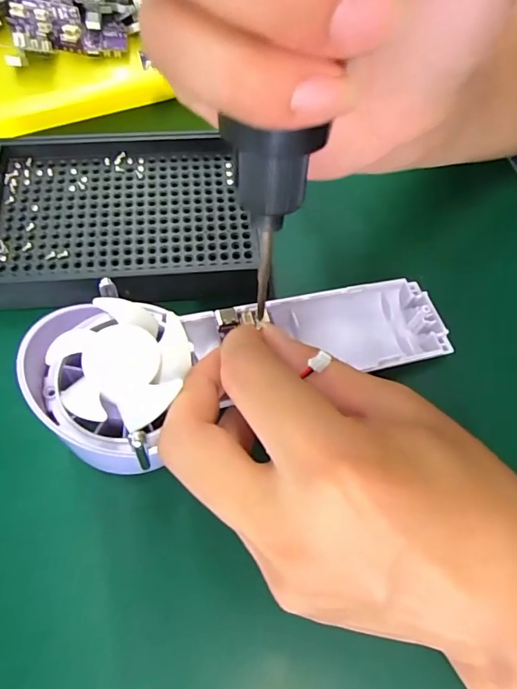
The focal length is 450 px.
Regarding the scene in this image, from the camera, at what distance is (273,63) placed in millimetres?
91

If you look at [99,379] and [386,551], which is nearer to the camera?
[386,551]

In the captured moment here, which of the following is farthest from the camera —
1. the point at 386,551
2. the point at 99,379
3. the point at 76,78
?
the point at 76,78

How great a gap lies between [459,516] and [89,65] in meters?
0.326

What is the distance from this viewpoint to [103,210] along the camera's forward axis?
23.2 cm

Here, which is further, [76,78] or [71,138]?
[76,78]

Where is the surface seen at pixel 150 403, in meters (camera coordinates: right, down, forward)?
(-0.038, 0.021, 0.157)

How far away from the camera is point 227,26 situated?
0.088 meters

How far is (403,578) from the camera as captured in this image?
0.122 meters

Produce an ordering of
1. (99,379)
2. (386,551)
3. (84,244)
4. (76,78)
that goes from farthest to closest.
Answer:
1. (76,78)
2. (84,244)
3. (99,379)
4. (386,551)

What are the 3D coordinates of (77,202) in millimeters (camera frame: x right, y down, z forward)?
(-93, -73, 233)

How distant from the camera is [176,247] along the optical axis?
224 millimetres

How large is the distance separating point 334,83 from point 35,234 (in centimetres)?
18.0

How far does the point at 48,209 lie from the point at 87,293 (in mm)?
54

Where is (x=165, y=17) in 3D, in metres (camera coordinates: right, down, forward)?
(-0.019, -0.066, 0.091)

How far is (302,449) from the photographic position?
11.7 centimetres

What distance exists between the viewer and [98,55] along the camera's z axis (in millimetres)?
289

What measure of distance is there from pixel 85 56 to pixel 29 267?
167mm

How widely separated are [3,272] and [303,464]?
177 millimetres

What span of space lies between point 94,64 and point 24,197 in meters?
0.121

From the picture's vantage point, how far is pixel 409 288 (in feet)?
0.732

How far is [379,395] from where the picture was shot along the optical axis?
0.154 meters

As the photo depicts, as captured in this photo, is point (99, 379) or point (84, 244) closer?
point (99, 379)
